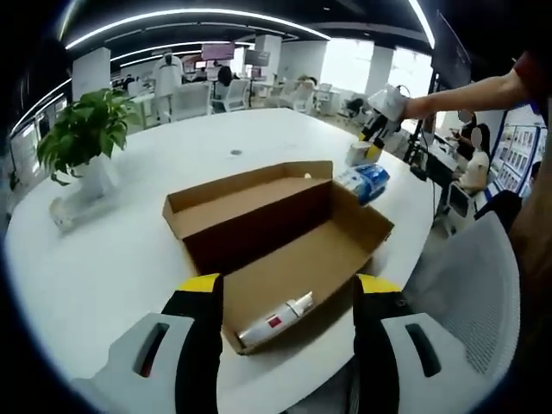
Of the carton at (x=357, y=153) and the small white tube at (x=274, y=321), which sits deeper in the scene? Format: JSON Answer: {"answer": "carton"}
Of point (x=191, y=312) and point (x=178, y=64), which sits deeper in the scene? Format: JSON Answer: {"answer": "point (x=178, y=64)"}
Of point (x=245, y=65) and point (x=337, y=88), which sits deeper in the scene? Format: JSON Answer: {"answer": "point (x=337, y=88)"}
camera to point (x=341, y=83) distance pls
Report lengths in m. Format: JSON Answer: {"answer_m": 4.46}
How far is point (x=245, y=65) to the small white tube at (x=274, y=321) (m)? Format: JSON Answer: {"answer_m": 4.06}
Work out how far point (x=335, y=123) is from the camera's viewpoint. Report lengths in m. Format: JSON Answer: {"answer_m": 4.00}
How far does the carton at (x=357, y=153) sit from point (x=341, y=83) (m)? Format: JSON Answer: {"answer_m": 5.49}
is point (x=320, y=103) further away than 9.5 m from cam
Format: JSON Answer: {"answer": false}
